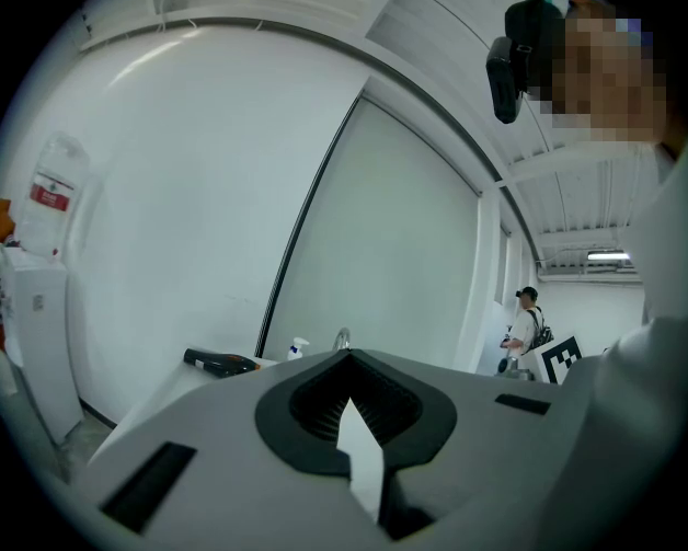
Between the hair dryer located at (220, 363) and point (398, 159), the nearer to the camera turns out to be the hair dryer located at (220, 363).
Point (482, 201) has a depth from the camera of 1445 mm.
Point (355, 160) is at a depth of 885 mm.
